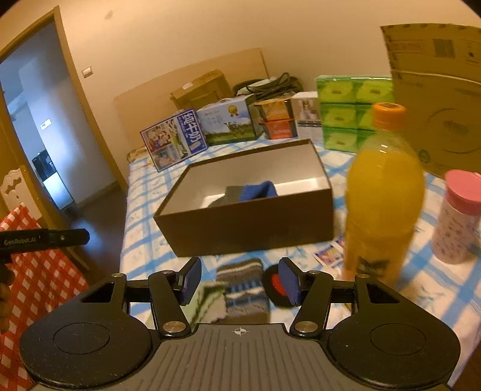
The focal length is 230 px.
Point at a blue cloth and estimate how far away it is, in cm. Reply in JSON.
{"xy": [251, 192], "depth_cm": 51.6}
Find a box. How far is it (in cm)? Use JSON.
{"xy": [296, 217], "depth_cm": 37.9}
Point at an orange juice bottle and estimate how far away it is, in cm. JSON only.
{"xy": [384, 193], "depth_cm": 16.4}
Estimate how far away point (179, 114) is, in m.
0.974
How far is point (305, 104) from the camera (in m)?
0.722
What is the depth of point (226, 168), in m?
0.608
